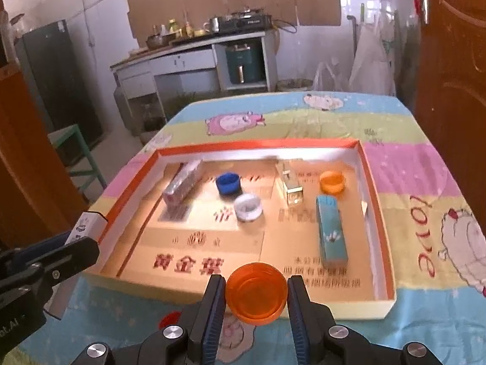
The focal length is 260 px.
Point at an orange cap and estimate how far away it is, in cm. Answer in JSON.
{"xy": [257, 292], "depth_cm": 12.0}
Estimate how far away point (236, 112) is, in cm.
52.6
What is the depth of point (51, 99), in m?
1.682
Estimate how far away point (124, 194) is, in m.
0.306
